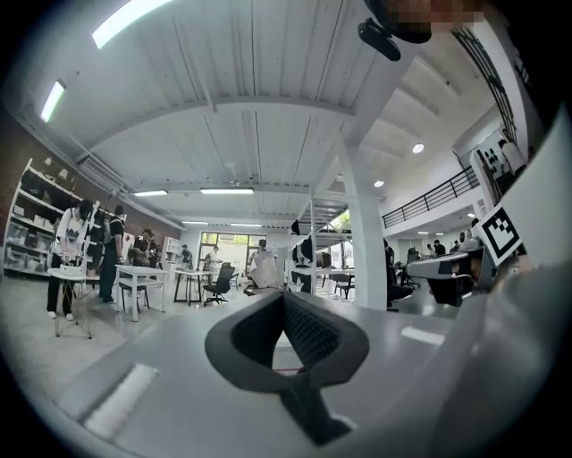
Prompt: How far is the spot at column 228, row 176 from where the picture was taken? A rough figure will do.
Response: Somewhere near 283cm.

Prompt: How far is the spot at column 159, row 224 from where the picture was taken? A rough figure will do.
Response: Somewhere near 391cm.

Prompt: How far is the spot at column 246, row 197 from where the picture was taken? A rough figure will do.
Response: Somewhere near 378cm.

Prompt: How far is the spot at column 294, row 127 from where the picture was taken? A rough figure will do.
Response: Somewhere near 170cm.

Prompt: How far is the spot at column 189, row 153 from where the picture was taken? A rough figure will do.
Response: Somewhere near 205cm.

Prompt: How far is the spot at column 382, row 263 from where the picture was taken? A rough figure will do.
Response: Somewhere near 115cm.

